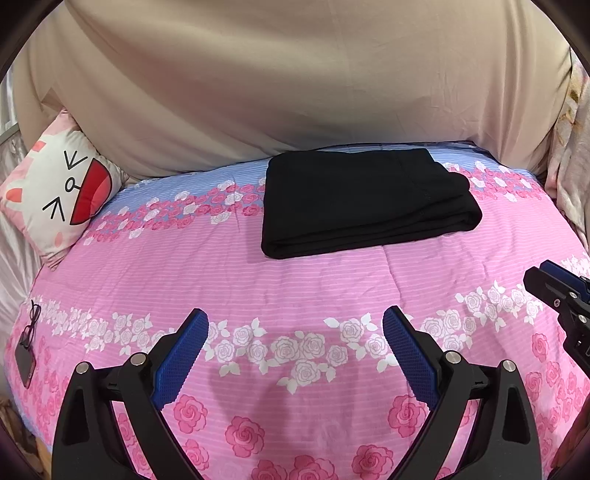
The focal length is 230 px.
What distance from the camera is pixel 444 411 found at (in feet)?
0.14

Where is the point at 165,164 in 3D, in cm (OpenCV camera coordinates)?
(-32.3, -20.7, 47.2)

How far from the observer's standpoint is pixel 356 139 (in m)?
0.41

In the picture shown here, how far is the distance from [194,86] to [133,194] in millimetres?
360

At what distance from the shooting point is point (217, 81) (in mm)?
284

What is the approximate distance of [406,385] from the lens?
0.495 feet

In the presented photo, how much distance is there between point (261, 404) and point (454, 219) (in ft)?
1.02

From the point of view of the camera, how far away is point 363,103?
12.53 inches

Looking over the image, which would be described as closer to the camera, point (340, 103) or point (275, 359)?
point (275, 359)

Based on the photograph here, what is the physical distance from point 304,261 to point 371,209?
9.9cm

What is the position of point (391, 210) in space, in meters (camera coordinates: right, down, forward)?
(0.112, -0.044, 0.249)

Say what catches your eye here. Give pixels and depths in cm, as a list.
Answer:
- black pants (363, 201): 26.5 cm
- bed (332, 295): 23.1 cm
- beige cover (295, 81): 28.7 cm

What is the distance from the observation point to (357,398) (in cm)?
15.3

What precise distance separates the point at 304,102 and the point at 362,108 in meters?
0.10

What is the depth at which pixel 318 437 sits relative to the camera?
131 millimetres

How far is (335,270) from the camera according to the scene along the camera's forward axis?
0.25 meters

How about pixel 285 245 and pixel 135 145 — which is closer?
pixel 285 245

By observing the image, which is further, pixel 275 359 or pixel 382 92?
pixel 382 92
